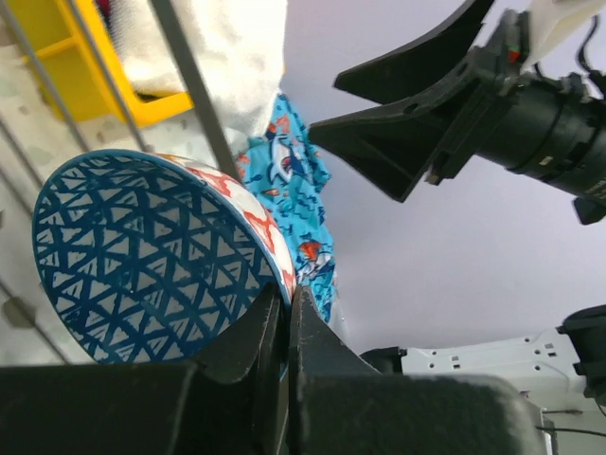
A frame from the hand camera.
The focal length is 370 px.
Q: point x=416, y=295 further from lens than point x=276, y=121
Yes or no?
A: Yes
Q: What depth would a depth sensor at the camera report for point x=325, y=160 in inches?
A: 27.3
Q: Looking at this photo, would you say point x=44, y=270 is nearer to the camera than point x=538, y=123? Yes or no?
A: Yes
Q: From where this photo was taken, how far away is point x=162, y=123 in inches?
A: 12.9
